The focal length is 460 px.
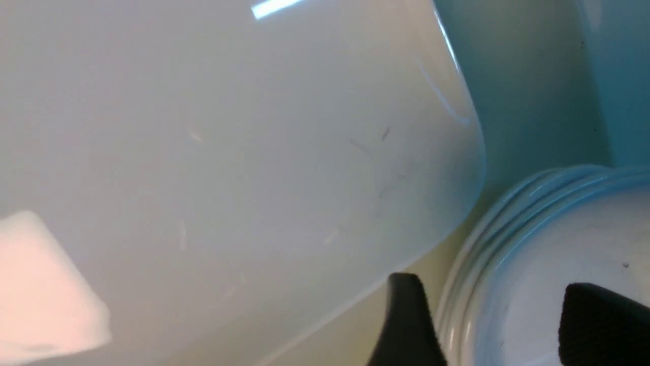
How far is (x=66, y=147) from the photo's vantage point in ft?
0.486

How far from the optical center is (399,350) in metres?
0.079

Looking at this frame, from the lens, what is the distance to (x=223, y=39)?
15.2 centimetres

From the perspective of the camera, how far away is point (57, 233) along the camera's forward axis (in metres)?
0.153

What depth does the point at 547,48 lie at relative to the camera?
7.85 inches

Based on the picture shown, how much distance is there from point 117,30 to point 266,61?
0.047 m

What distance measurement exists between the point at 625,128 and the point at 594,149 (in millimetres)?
20

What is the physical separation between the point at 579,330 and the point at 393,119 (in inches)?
3.69

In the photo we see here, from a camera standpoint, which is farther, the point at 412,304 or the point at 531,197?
the point at 531,197

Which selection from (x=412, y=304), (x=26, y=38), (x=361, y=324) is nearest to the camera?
(x=412, y=304)

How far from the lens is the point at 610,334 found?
10.2 centimetres

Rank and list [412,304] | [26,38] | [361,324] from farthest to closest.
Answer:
[361,324], [26,38], [412,304]

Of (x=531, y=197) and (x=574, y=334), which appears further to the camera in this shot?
(x=531, y=197)

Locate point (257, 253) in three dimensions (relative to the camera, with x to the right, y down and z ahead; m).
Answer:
(-0.026, 0.025, 0.173)

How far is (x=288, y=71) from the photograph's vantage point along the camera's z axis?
160 mm

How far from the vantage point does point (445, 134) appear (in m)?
0.183

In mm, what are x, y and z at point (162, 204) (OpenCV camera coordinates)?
(-57, 6, 160)

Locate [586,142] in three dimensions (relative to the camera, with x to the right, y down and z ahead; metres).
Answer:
(0.120, -0.021, 0.213)

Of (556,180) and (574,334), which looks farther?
(556,180)

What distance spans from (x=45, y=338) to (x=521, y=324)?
0.182 meters

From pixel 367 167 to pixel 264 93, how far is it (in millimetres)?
48

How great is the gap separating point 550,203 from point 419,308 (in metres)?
0.115

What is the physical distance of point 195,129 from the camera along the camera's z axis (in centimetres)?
15.7
